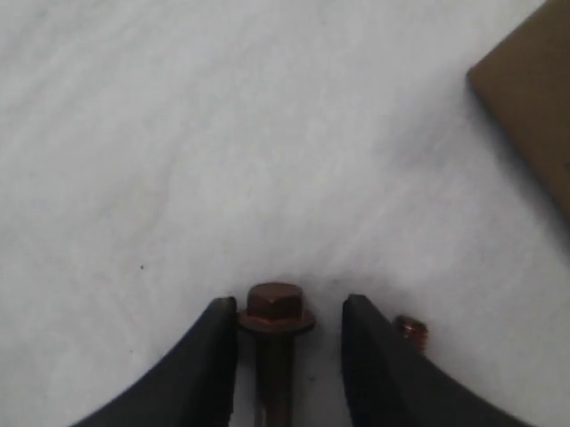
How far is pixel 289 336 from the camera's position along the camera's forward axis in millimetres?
103

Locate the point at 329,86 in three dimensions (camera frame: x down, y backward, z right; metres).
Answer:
(-0.030, -0.123, 0.011)

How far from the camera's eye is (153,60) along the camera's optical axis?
12.6 cm

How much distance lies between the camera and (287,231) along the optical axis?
4.80 inches

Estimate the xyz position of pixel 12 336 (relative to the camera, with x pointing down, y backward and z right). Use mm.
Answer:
(40, -124, -78)

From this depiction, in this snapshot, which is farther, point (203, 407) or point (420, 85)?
point (420, 85)

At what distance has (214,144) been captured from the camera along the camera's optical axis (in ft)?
0.407

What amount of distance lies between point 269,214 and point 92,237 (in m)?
0.051

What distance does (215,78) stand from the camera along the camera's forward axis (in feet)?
0.410

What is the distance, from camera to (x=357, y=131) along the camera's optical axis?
0.122m

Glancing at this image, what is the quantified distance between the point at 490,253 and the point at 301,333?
0.056 m

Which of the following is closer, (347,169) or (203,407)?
(203,407)

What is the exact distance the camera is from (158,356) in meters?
0.122

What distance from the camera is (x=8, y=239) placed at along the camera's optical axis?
0.125 m

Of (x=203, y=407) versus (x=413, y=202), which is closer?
(x=203, y=407)

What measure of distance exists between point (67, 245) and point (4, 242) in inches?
0.72

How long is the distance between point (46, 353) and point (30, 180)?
49mm

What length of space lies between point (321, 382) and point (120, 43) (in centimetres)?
11.1

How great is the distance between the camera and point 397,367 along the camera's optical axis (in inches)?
3.08

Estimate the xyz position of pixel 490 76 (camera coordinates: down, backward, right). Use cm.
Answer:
(-2.9, -11.1, 5.0)
